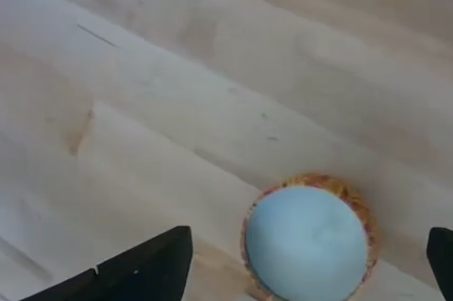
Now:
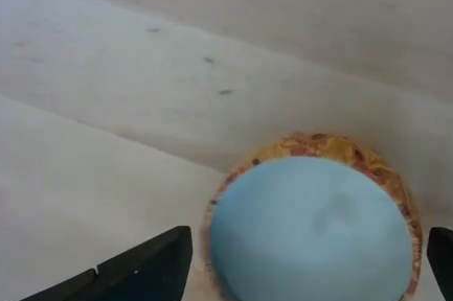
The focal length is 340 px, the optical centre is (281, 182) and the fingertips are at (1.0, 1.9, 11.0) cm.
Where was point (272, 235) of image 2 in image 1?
[286, 233]
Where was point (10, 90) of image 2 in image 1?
[130, 111]
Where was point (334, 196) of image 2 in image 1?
[328, 216]
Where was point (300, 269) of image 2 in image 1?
[299, 257]
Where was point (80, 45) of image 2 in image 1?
[182, 91]
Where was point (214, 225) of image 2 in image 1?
[251, 219]
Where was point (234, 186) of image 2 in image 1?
[268, 198]
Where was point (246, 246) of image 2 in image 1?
[269, 236]
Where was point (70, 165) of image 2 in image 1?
[157, 167]
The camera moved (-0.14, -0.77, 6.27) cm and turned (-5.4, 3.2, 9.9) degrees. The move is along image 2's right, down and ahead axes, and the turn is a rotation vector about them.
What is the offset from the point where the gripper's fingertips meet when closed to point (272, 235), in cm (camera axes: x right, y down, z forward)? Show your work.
Match in image 1: (286, 233)
Lens distortion: small
With the camera's turn undone = (286, 233) rotated by (5.4, -3.2, -9.9) degrees = (273, 201)
Parallax in y = 201 - 235 = -34 px
Pixels from centre = 201 - 182 = 19 px
Depth = (focal length * move down - pixels from centre * move ahead) / parallax = (340 * (-0.77) - 19 * 6.27) / (-34) = (-261.8 - 119.13) / (-34) = -380.93 / (-34) = 11.2 cm
Right of the camera = (x - centre x) * depth / focal length = (272 - 281) * 11.2 / 340 = -0.3 cm
Down from the camera = (y - centre y) * depth / focal length = (235 - 182) * 11.2 / 340 = 1.7 cm
From the fingertips = (right, down, depth) - fingertips = (-0.3, 1.7, 11.2) - (1.0, 1.9, 11.0) = (-1.3, -0.2, 0.2) cm
If I closed now, would that point be between the fingertips? yes
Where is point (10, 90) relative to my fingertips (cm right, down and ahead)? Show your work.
Match in image 1: (130, 111)
Lens distortion: small
With the camera's turn undone = (130, 111) rotated by (5.4, -3.2, -9.9) degrees = (90, 105)
Parallax in x = 90 - 10 = 80 px
Pixels from centre = 90 - 281 = -191 px
Depth = (focal length * move right - pixels from centre * move ahead) / parallax = (340 * (-0.14) - (-191) * 6.27) / 80 = (-47.6 - (-1197.57)) / 80 = 1149.97 / 80 = 14.4 cm
Right of the camera ≈ -11.6 cm
Down from the camera ≈ -4.0 cm
From the fingertips = (right, down, depth) - fingertips = (-11.6, -4.0, 14.4) - (1.0, 1.9, 11.0) = (-12.6, -5.9, 3.4) cm
If I closed now, would that point be between the fingertips? no
